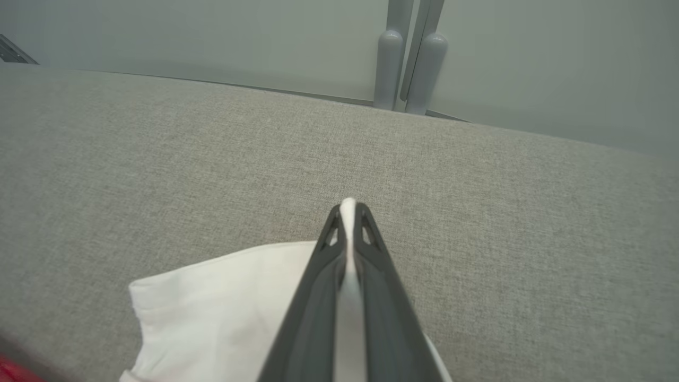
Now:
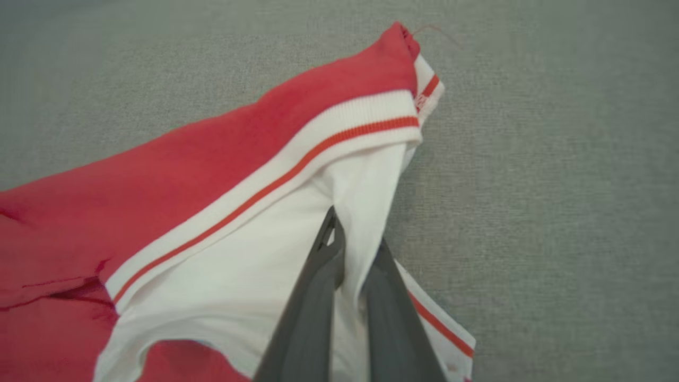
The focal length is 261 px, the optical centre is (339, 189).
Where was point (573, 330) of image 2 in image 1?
out of view
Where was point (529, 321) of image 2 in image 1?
out of view
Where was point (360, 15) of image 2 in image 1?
[553, 313]
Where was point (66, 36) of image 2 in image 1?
[79, 171]
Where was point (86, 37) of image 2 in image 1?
[110, 192]
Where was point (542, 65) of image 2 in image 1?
out of view
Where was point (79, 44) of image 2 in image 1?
[96, 205]
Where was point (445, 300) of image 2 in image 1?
out of view
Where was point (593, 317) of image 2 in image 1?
out of view
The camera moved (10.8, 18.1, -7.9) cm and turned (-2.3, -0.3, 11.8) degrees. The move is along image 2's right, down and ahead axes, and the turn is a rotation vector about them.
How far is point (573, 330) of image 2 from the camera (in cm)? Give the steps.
Same point in image 1: out of view, so can't triangulate
Depth by eye ≈ 12.5 cm
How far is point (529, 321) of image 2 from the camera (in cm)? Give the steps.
Same point in image 1: out of view, so can't triangulate
Depth by eye ≈ 12.8 cm
